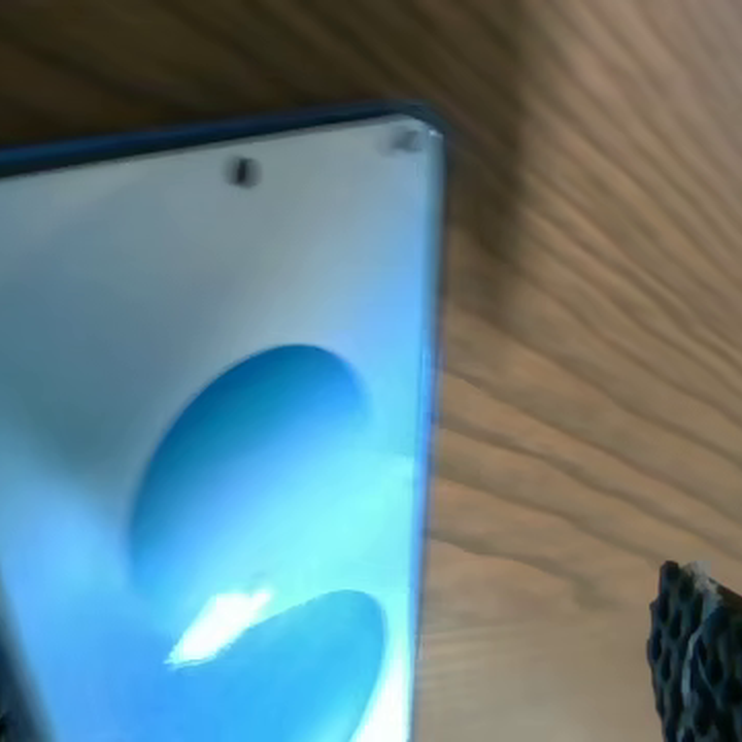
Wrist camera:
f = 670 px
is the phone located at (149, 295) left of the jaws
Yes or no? yes
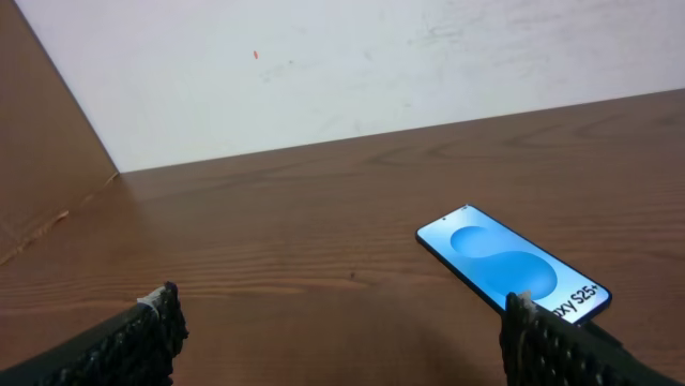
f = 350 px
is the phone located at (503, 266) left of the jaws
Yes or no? no
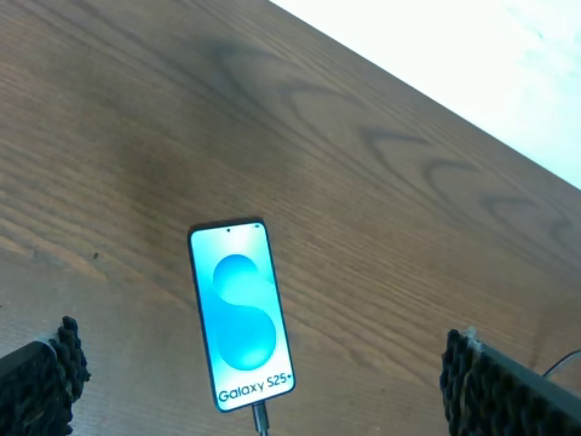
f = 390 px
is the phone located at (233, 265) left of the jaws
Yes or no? yes
